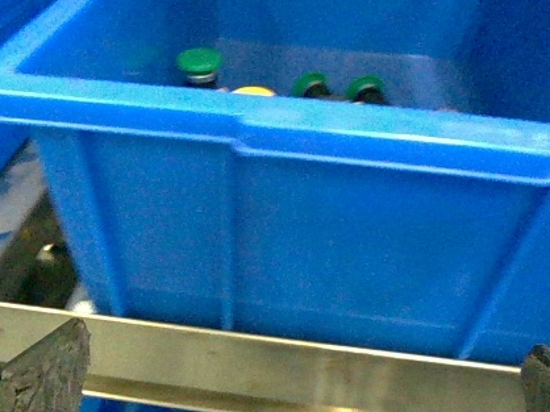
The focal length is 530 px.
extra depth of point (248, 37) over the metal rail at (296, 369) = 363 millimeters
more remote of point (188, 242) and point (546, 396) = point (188, 242)
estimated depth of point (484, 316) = 259 millimeters
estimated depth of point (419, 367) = 263 millimeters
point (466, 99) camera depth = 570 millimeters
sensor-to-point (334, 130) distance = 190 millimeters
